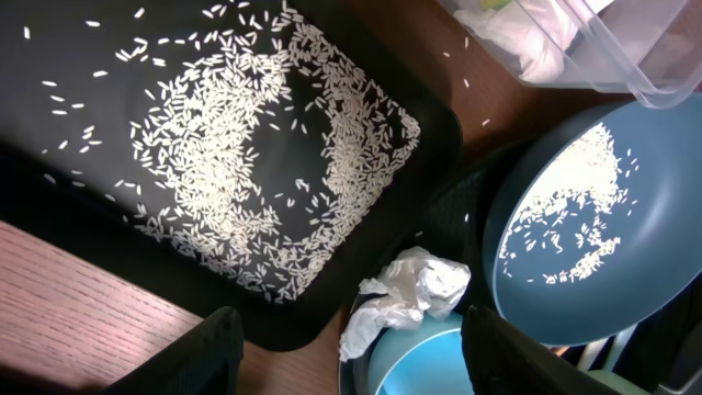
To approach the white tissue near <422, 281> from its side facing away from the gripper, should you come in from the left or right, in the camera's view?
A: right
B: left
A

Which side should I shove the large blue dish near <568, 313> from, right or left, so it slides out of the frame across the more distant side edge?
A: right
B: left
A

